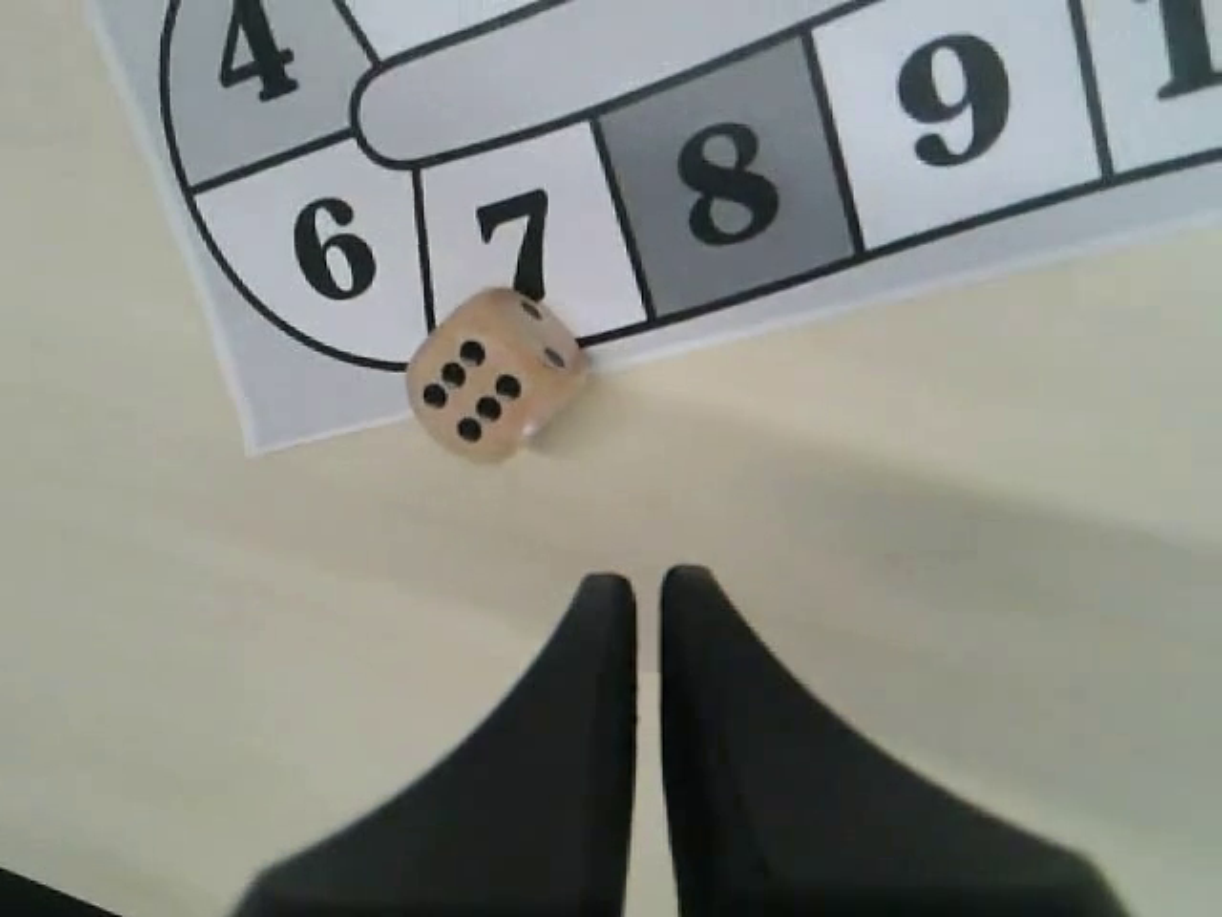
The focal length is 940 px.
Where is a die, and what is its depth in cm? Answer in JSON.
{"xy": [503, 363], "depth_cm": 18.7}
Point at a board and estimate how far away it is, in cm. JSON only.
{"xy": [694, 172], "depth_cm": 19.6}
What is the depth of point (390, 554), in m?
0.241
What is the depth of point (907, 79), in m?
0.182
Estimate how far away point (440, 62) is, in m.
0.204
